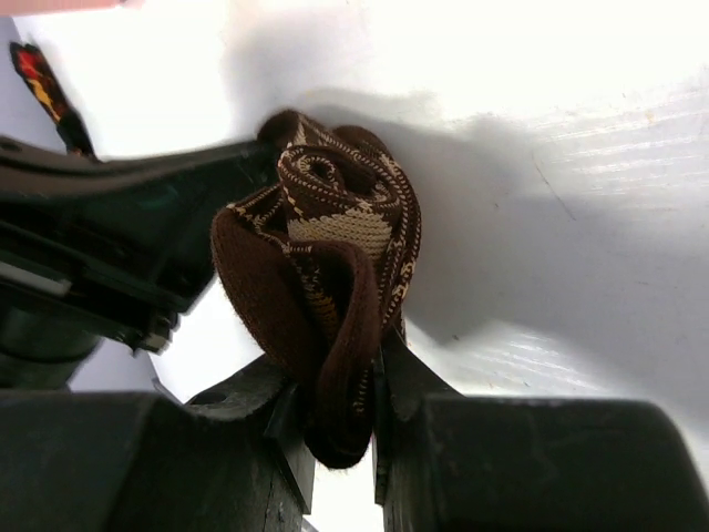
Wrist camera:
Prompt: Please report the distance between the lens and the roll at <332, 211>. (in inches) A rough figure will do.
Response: 4 in

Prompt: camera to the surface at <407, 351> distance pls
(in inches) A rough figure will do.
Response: 4 in

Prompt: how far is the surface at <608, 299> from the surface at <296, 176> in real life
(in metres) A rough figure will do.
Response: 0.09 m

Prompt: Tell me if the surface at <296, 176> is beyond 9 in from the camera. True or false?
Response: false

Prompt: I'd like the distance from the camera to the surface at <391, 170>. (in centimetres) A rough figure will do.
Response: 14 cm

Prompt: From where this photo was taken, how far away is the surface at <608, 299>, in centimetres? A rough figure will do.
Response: 12 cm

